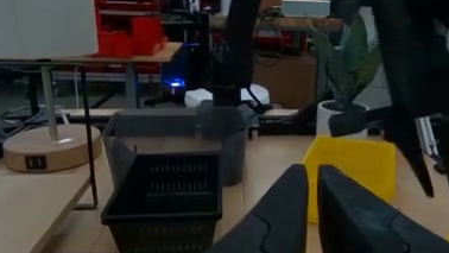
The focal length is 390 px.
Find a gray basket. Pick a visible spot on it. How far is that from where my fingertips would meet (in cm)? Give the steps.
Where the fingertips would meet: pixel (318, 186), depth: about 11.0 cm
Gray basket: pixel (162, 131), depth: about 72.6 cm
Forward = object depth - fingertip depth = 72.6 - 11.0 = 61.6 cm
Right of the fingertips: about -23.7 cm
Down from the fingertips: about 0.4 cm
Straight-line distance = sqrt(forward^2 + right^2 + down^2) = sqrt(61.6^2 + (-23.7)^2 + 0.4^2) = 66.0 cm
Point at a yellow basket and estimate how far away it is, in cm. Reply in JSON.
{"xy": [362, 158], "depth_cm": 56.8}
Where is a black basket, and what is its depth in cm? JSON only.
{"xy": [172, 181], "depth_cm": 50.6}
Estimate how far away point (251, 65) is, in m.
0.715
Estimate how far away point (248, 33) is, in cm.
66.0
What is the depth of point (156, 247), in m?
0.385
